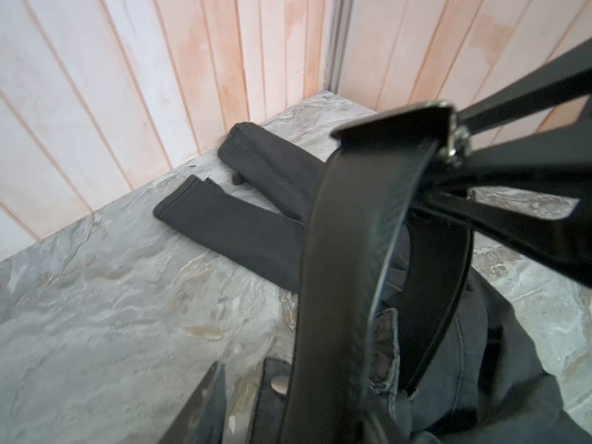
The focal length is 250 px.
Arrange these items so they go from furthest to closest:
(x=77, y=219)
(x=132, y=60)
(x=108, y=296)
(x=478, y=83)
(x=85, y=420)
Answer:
(x=478, y=83), (x=77, y=219), (x=132, y=60), (x=108, y=296), (x=85, y=420)

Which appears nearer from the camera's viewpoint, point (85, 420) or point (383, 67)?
point (85, 420)

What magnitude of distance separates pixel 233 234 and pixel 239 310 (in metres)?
0.102

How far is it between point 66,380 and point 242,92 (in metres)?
0.487

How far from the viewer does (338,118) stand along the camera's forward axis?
0.585 meters

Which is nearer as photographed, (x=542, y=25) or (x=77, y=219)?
(x=77, y=219)

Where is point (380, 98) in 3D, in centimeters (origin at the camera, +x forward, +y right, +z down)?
(63.6, 20.8, -28.6)

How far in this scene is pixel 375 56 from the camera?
1.951ft

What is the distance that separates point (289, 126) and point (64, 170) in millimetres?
401

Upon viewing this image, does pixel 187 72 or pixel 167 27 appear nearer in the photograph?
pixel 167 27

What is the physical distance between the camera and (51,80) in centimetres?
27.9

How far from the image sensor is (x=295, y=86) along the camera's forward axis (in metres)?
0.594

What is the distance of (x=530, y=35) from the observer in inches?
17.06

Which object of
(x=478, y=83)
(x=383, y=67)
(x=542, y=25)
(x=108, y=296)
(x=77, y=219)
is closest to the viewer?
(x=108, y=296)

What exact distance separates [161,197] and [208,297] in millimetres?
199

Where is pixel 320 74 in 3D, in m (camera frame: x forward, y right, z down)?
(0.646, 0.061, -0.351)

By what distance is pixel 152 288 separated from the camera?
0.311m

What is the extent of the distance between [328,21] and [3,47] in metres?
0.562

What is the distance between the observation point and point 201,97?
430 mm

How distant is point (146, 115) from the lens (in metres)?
0.376

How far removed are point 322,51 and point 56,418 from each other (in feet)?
2.438

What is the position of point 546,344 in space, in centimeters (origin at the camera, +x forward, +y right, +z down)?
(30.4, 29.0, 13.3)

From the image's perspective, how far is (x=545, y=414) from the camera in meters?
0.233
